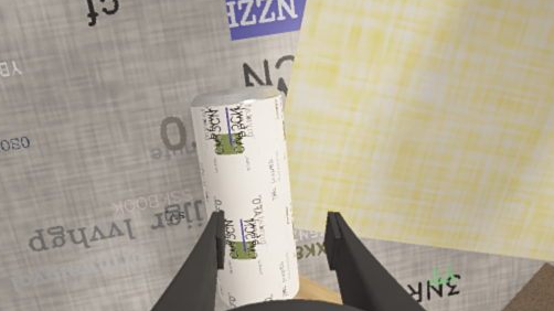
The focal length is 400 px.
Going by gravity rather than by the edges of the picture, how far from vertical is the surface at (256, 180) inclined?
Around 83 deg.

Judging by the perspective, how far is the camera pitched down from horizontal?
Around 72 deg.

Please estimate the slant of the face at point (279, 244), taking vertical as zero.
Around 61 deg.

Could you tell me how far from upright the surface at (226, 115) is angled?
Around 71 deg.

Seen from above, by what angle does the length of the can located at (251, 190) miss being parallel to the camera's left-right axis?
Around 84 deg.

